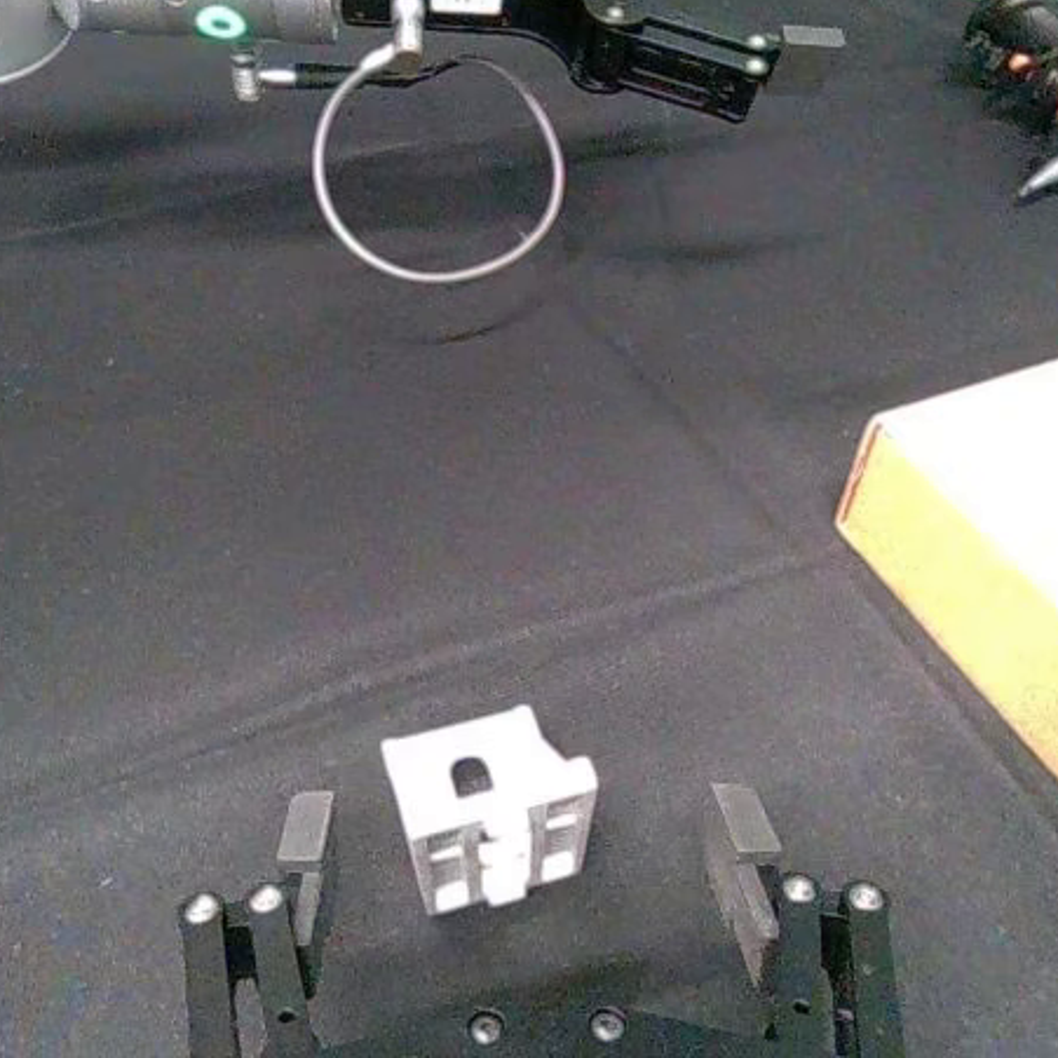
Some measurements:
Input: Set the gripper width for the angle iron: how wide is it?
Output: 0.036 metres
